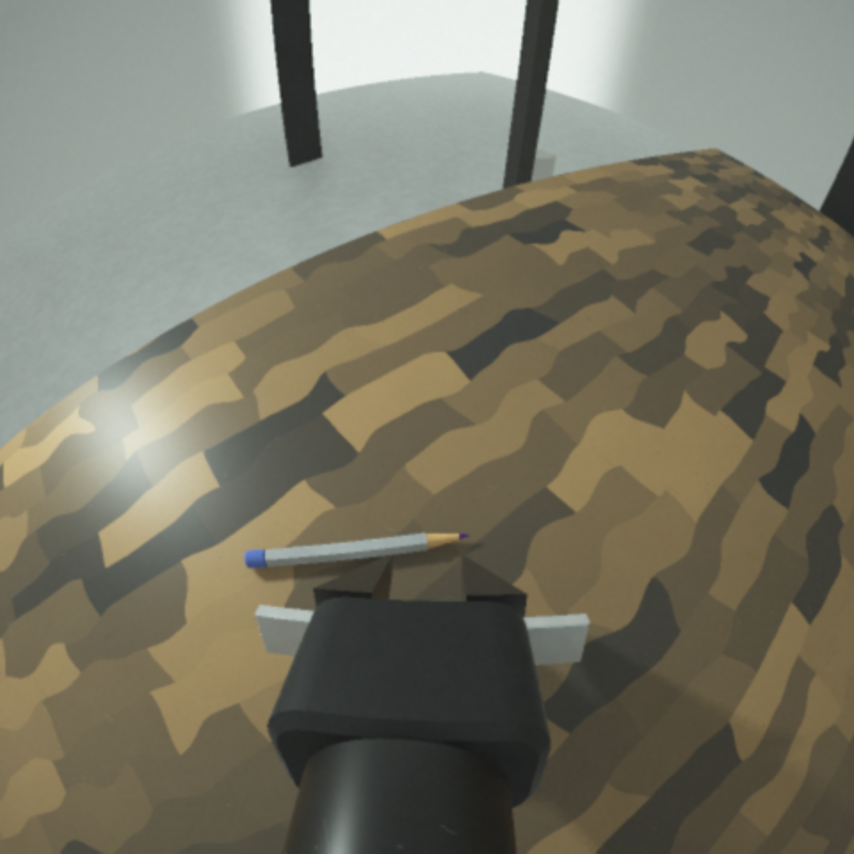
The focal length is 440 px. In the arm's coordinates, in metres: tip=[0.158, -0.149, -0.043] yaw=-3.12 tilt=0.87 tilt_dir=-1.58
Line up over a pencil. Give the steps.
Pencil: at (347, 550)
Spot straight below the gripper: (426, 582)
Gap right in the picture: about -0.041 m
Gap up in the picture: about 0.013 m
Picture right, in the arm's axes = (cos(yaw), sin(yaw)) = (cos(-3.12), sin(-3.12)) = (-1.000, -0.022)
Picture up, in the arm's axes = (-sin(yaw), cos(yaw)) = (0.022, -1.000)
Move = gap right * picture right + gap up * picture up = -0.041 * (-1.000, -0.022) + 0.013 * (0.022, -1.000) = (0.041, -0.012) m
Goal = tip + move = (0.158, -0.149) + (0.041, -0.012) = (0.199, -0.161) m
Length of the move = sqrt(0.041^2 + (-0.012)^2) = 0.043 m
Lined up to begin with (within 0.02 m)? 0.043 >= 0.02, so no
